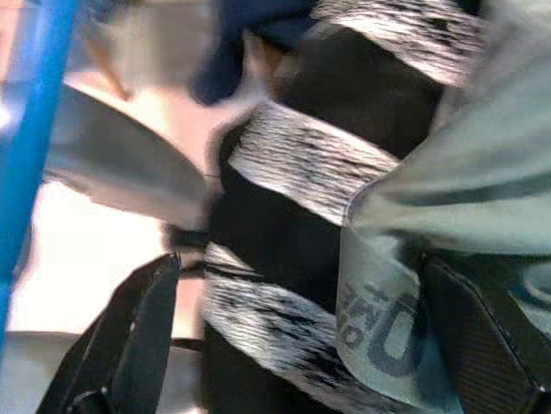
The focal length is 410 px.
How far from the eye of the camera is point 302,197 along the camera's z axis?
15.9 cm

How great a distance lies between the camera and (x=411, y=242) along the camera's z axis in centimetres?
10.7

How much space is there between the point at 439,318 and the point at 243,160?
10.9 centimetres

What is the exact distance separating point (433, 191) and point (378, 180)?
0.053 feet

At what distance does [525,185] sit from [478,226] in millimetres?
15

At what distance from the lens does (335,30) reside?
0.584ft

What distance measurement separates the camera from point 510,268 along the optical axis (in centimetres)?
10.4

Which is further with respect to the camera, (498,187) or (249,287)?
(249,287)

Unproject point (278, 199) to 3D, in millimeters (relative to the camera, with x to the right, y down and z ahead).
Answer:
(1, -3, 163)

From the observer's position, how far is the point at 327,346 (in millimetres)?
144

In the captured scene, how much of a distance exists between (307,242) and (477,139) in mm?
71

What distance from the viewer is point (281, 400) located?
5.67 inches

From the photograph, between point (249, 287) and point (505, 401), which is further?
point (249, 287)

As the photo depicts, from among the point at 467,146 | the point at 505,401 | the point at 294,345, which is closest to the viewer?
the point at 505,401

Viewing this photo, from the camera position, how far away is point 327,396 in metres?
0.138

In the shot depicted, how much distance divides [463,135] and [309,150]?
0.227 feet

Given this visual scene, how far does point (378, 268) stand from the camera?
4.22 inches

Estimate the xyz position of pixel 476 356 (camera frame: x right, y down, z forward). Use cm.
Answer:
(4.1, 3.0, 8.3)

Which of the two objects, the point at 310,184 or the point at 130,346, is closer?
the point at 130,346

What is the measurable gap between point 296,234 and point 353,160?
3.5cm

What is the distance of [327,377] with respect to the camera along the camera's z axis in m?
0.140

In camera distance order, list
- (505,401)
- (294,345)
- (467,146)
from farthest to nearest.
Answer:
(294,345)
(467,146)
(505,401)

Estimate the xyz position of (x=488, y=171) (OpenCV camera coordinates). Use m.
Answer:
(0.052, -0.009, 0.100)
